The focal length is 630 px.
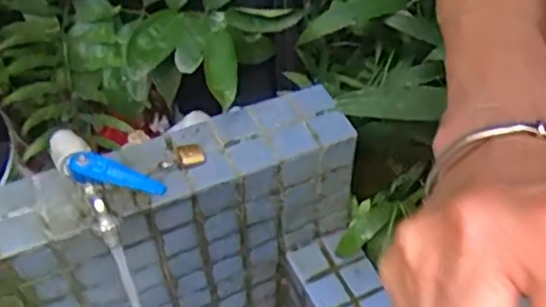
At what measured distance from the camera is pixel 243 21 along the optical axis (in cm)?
71.9

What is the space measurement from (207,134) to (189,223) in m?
0.10

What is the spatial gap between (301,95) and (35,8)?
1.204ft

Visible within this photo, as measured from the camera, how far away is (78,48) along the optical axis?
2.664ft

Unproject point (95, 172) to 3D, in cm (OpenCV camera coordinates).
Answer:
(-14.8, 1.6, 53.9)

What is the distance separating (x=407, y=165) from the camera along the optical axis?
2.970 feet

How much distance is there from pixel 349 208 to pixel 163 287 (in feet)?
0.86

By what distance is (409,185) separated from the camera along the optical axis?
35.93 inches

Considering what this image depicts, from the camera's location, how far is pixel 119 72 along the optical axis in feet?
2.63

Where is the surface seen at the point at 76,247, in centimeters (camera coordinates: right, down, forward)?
(-19.7, 9.5, 65.0)

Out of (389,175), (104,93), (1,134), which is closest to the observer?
(104,93)

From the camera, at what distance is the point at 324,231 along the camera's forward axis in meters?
0.85

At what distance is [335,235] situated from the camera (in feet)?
2.74

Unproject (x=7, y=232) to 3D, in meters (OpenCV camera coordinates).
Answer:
(-0.259, 0.078, 0.635)

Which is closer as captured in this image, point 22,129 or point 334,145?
point 334,145

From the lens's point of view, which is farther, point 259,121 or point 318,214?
point 318,214

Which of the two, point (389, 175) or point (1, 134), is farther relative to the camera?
point (1, 134)

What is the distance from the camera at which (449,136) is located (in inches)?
10.09

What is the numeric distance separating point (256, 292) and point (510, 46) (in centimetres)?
68.5

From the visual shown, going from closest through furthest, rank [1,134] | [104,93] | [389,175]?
1. [104,93]
2. [389,175]
3. [1,134]

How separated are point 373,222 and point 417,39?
10.29 inches

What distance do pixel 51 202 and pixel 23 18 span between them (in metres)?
0.30

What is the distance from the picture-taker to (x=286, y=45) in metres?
0.80
